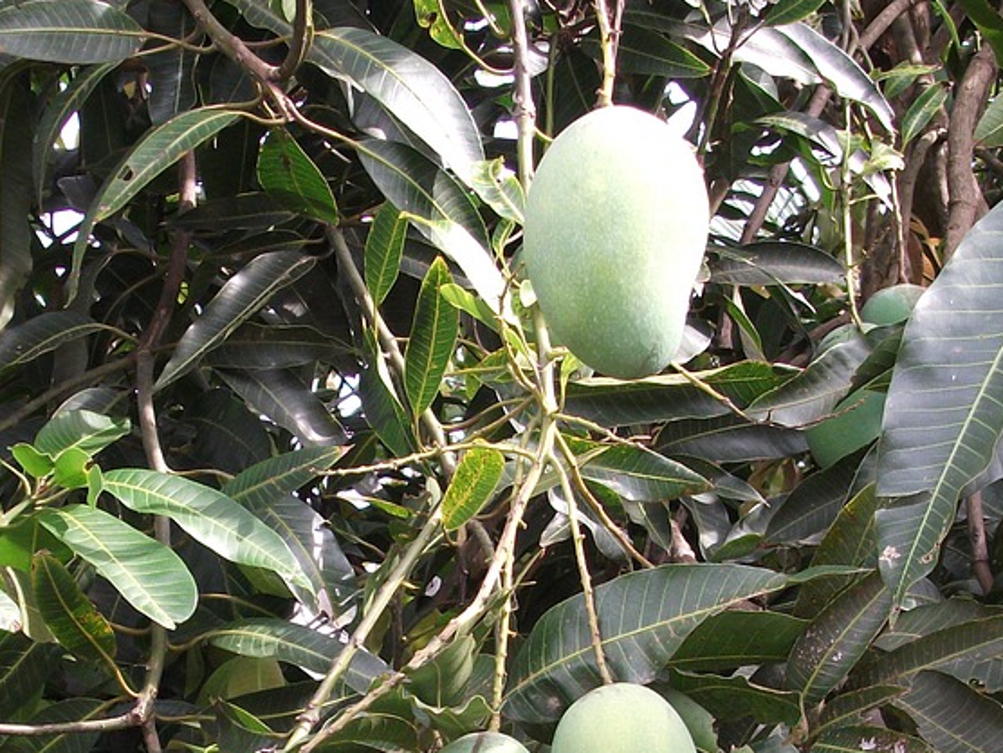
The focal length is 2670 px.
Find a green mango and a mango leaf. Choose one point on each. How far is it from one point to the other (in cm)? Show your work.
Green mango: pixel (617, 241), depth ≈ 112.7 cm
Mango leaf: pixel (989, 349), depth ≈ 115.0 cm
Offset across the image ≈ 16.7 cm
Depth offset = 115.0 − 112.7 = 2.3 cm
Straight-line distance = √(offset across the image² + depth offset²) = √(16.7² + 2.3²) = 16.9 cm
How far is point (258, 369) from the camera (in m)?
1.683
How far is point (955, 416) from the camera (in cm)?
114.2
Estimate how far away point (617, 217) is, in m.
1.127
